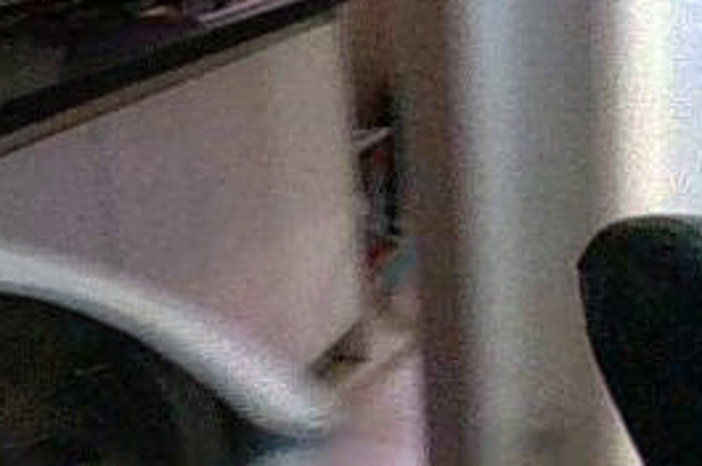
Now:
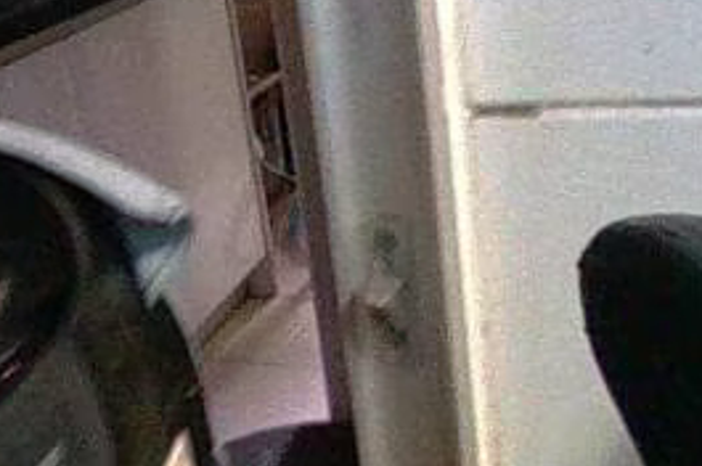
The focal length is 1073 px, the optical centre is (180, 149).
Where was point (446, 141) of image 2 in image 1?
hidden
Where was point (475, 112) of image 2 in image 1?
hidden
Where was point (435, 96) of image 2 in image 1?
hidden
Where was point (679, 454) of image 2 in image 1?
on the gripper
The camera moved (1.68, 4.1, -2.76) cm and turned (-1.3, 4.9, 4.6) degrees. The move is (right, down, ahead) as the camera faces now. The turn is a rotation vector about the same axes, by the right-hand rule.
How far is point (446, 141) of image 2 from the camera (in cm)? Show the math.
In image 1: hidden, so can't triangulate
Depth: about 37.6 cm
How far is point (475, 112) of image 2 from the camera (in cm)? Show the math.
In image 1: hidden, so can't triangulate
Depth: about 37.1 cm
